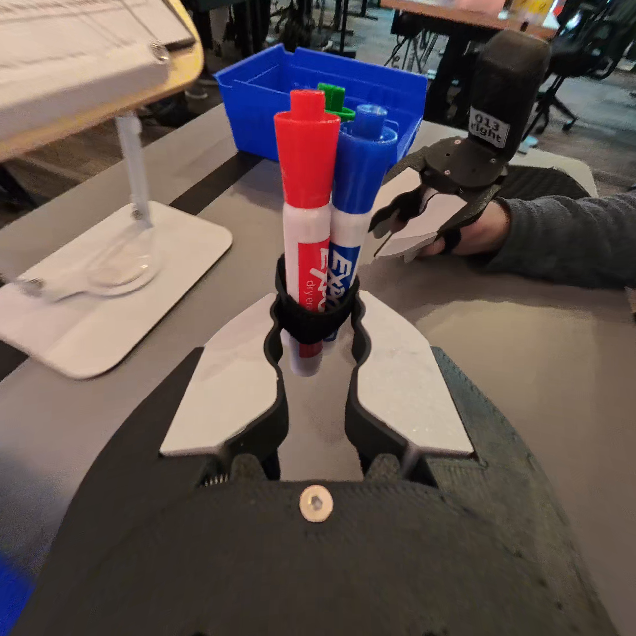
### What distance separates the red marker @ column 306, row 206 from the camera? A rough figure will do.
The red marker @ column 306, row 206 sits about 3 inches away.

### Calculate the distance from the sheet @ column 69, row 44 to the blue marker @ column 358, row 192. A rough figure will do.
Somewhere around 10 inches.

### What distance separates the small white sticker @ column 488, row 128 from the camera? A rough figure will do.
Somewhere near 9 inches.

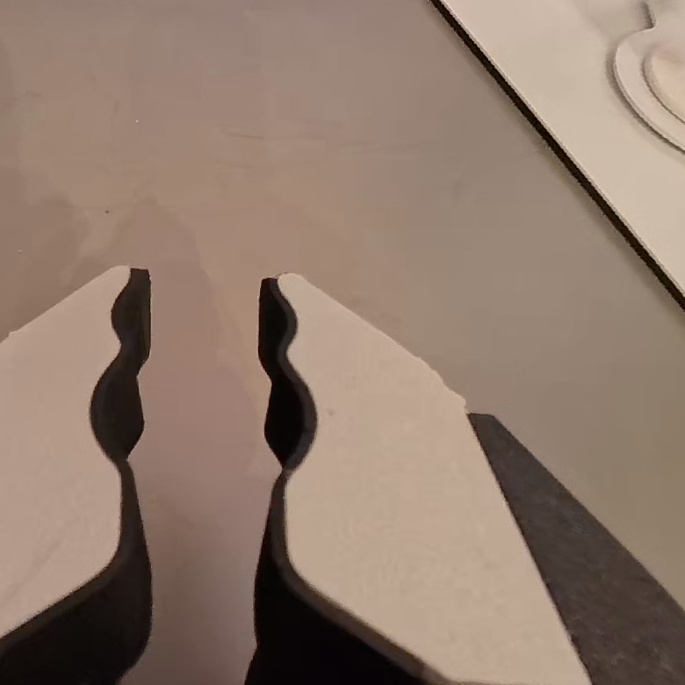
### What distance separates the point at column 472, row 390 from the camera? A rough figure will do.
The point at column 472, row 390 sits about 9 inches away.

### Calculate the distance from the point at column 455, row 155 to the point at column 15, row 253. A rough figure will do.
Somewhere around 6 inches.

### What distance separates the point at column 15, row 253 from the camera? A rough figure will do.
Somewhere near 7 inches.

